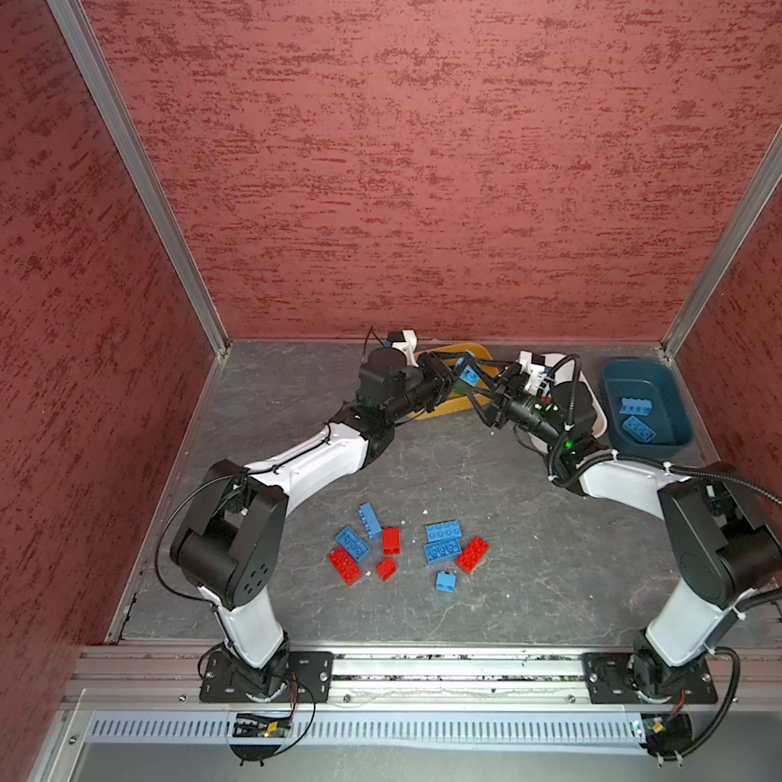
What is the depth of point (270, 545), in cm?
47.3
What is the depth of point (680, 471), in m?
0.554
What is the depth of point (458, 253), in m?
1.049
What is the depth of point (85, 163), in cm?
77.9
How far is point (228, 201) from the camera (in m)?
0.971
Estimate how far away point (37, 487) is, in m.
0.686
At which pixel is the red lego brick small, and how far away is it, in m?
(388, 567), 0.861 m
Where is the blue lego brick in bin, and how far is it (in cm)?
(633, 405), 108.5 cm
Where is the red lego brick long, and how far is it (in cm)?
(348, 568), 85.5 cm
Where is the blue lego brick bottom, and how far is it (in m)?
(349, 539), 0.894 m
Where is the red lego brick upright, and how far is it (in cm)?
(392, 535), 90.7 cm
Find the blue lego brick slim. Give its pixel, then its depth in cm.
(370, 518), 90.9 cm
